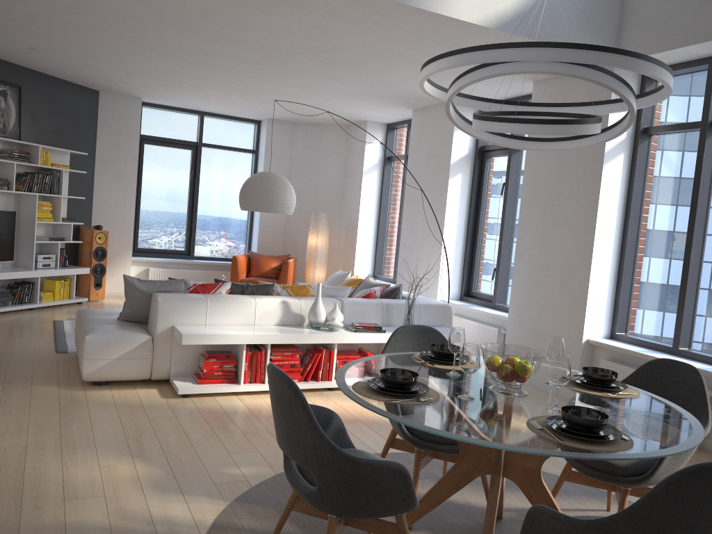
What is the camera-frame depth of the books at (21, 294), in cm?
764.9
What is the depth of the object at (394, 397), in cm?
250.5
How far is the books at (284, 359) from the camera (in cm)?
515.7
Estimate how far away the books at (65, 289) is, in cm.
830.9
